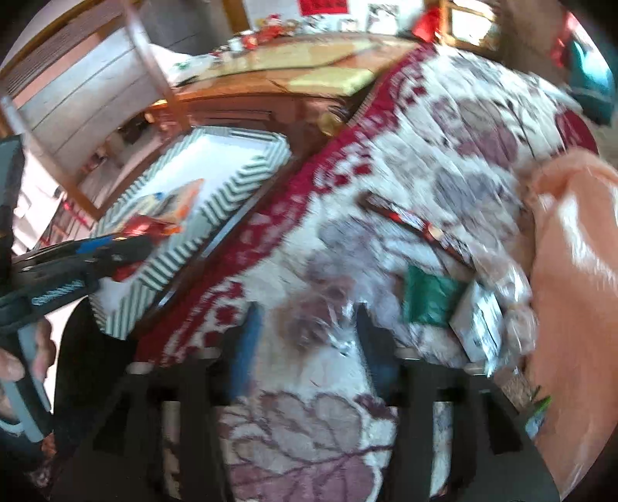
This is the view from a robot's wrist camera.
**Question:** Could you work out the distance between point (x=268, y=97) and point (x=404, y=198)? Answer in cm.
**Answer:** 55

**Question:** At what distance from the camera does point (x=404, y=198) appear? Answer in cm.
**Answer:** 25

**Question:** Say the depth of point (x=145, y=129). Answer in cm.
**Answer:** 182

